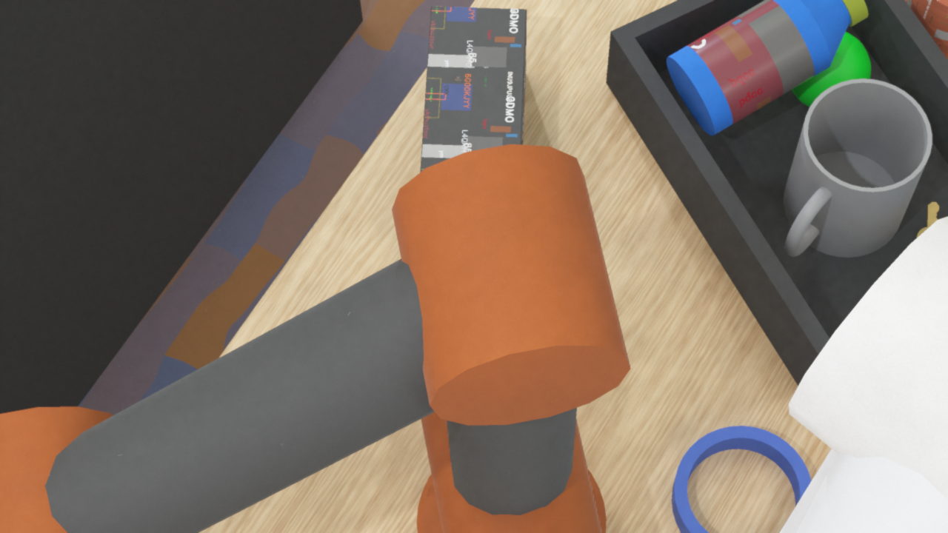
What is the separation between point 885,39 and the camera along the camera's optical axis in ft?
4.705

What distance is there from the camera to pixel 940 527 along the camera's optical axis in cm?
74.1

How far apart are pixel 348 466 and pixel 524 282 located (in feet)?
1.607

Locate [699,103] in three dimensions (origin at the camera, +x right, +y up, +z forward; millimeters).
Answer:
(158, 114, 1360)

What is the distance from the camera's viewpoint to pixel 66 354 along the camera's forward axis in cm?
192.7

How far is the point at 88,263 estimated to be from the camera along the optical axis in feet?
6.124

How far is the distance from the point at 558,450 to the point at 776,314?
0.309 m

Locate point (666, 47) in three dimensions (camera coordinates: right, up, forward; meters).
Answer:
(0.143, 0.162, 1.436)

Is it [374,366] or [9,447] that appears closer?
[374,366]

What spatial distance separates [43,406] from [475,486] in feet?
3.010

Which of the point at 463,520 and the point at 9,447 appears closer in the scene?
the point at 9,447

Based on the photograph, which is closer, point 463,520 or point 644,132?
point 463,520

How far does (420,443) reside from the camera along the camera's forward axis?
1.353 meters

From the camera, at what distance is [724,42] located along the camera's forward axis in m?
1.352

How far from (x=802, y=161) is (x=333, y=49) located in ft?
3.046

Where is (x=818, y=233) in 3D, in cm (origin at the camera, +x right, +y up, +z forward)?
(24.5, 2.3, 138.1)

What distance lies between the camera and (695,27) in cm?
143.2

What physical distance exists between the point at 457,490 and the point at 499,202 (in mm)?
324

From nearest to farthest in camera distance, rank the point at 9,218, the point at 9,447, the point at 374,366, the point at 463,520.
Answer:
the point at 374,366 → the point at 9,447 → the point at 463,520 → the point at 9,218

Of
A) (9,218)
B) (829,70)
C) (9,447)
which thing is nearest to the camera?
(9,447)

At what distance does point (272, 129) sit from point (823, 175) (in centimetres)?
93.2

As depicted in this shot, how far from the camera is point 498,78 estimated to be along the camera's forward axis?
1367 mm

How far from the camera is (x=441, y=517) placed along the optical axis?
47.33 inches
